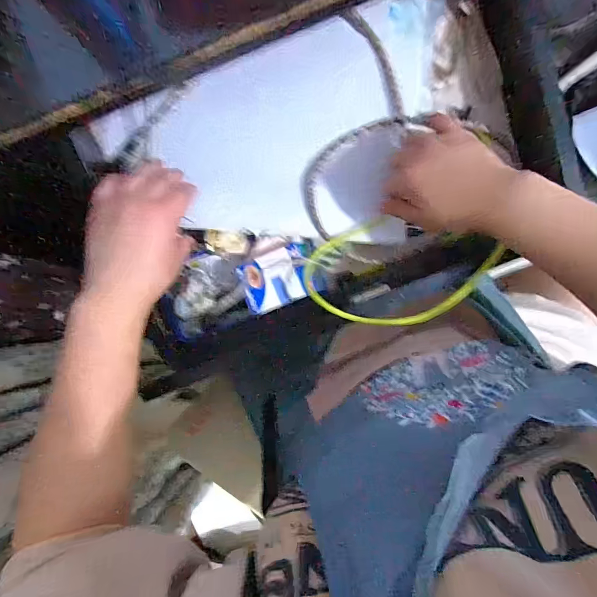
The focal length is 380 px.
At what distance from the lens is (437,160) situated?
37.7 cm

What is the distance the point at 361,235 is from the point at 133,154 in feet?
0.914

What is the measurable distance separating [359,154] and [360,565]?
407mm

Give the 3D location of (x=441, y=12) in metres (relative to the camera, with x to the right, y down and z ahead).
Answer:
(0.157, -0.306, 0.452)

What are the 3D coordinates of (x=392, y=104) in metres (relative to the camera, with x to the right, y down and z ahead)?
(0.105, -0.210, 0.448)

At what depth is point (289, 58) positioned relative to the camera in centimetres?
45.4

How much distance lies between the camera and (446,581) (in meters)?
0.159

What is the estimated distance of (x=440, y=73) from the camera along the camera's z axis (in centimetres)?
46.0

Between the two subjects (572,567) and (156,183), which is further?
(156,183)

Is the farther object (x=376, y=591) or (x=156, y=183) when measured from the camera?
(x=156, y=183)

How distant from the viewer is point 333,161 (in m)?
0.452

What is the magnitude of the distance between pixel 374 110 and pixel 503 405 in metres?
0.353

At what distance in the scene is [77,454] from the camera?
292 millimetres

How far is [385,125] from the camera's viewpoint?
0.451m

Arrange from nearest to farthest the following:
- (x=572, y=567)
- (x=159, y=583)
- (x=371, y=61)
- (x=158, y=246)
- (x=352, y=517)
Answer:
(x=572, y=567) → (x=352, y=517) → (x=159, y=583) → (x=158, y=246) → (x=371, y=61)

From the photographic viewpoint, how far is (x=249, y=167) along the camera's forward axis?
19.54 inches

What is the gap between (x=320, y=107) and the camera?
46.8 cm

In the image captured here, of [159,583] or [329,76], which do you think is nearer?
[159,583]

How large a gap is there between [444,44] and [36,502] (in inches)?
23.58

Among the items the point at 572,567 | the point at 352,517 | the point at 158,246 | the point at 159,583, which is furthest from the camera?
the point at 158,246

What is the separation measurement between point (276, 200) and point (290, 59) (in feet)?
0.486

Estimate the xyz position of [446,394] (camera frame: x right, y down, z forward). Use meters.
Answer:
(0.112, 0.075, 0.277)

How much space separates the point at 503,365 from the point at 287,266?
0.235 metres
